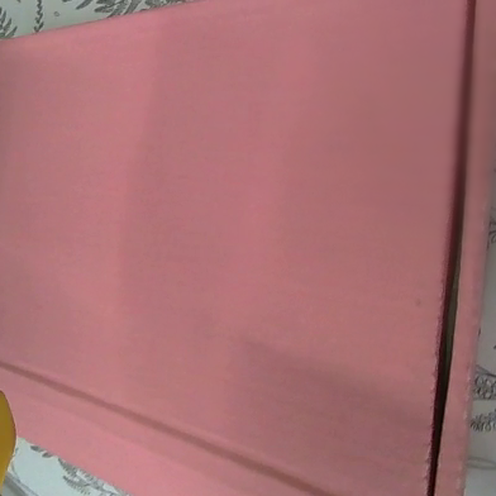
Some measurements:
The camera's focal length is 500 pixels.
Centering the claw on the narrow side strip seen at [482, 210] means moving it 48 millimetres right and 30 millimetres up.
